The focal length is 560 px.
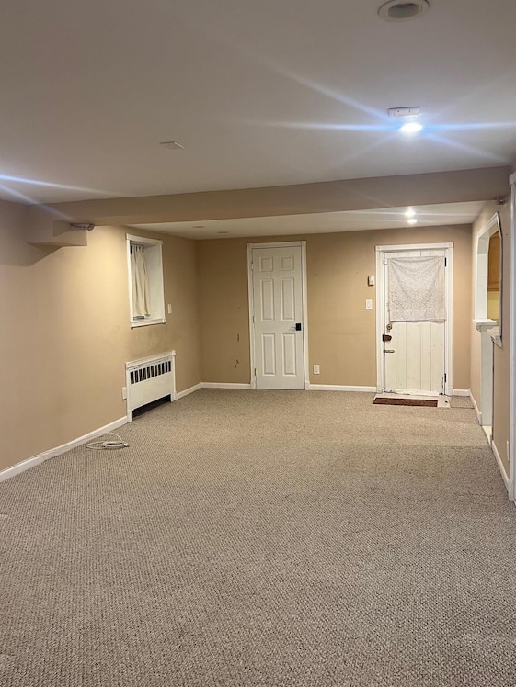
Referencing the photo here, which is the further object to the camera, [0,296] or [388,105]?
[0,296]

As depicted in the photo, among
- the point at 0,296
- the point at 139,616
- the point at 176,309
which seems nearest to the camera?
the point at 139,616

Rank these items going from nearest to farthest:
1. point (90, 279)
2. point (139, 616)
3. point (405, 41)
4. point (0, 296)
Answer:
point (405, 41), point (139, 616), point (0, 296), point (90, 279)

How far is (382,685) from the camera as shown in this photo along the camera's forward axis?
2.07m

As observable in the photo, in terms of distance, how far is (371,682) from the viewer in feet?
6.84

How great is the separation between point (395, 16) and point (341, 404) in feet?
18.5

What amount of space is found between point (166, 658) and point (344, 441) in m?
3.34

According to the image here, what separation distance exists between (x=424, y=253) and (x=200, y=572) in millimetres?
5507

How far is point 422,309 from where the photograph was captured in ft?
24.1

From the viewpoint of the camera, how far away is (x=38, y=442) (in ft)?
15.8

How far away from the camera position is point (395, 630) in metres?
2.40

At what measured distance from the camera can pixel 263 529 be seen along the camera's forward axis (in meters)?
3.44

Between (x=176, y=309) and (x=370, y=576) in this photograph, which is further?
(x=176, y=309)

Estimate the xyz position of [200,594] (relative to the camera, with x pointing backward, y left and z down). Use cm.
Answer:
(-273, 28, 122)

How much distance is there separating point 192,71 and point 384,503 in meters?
2.96

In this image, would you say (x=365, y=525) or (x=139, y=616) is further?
(x=365, y=525)

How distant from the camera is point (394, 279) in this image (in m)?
7.42

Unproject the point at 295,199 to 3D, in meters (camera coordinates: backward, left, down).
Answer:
(-4.13, -0.28, -1.06)

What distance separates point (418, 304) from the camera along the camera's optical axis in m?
7.34

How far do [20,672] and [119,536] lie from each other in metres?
1.21

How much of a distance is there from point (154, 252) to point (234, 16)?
556cm

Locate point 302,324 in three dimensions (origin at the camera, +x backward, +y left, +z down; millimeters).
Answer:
(-7874, -620, -265)

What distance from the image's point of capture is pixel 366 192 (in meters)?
3.96
